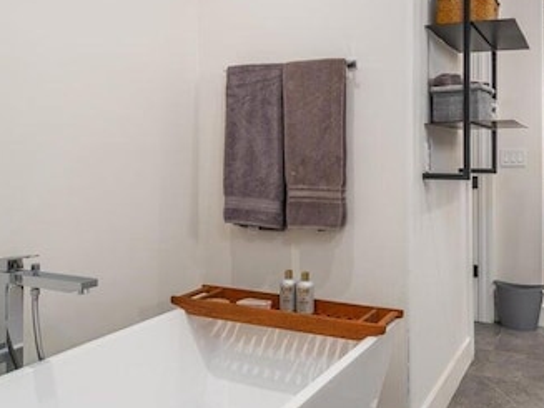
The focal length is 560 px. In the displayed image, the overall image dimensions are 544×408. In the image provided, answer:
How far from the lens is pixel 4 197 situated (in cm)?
158

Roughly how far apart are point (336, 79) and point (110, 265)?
1050 millimetres

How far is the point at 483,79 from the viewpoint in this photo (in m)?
3.35

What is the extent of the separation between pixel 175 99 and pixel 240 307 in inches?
34.9

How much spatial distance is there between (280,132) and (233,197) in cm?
33

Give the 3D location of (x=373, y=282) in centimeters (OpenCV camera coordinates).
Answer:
(38, 29, 212)

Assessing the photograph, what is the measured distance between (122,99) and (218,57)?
0.56 meters

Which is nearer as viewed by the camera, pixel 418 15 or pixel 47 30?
pixel 47 30

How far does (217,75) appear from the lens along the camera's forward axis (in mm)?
2391

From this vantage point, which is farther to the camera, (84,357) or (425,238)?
(425,238)

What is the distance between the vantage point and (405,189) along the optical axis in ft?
6.74

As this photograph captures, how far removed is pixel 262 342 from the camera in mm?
2027

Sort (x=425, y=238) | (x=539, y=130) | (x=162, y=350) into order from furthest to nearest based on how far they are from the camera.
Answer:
(x=539, y=130), (x=425, y=238), (x=162, y=350)

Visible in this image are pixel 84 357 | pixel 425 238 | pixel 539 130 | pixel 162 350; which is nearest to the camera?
pixel 84 357

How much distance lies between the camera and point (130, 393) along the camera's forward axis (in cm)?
173

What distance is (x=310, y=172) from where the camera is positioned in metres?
2.11

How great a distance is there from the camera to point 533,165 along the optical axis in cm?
374

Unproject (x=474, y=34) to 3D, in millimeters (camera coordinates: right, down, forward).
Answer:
(913, -763, 2514)

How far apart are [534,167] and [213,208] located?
2.41m

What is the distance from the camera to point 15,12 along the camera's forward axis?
160 cm

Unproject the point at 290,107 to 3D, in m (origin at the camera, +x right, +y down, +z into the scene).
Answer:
(0.07, -0.37, 2.14)

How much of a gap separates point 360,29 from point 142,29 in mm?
814

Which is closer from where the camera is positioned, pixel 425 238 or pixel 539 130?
pixel 425 238
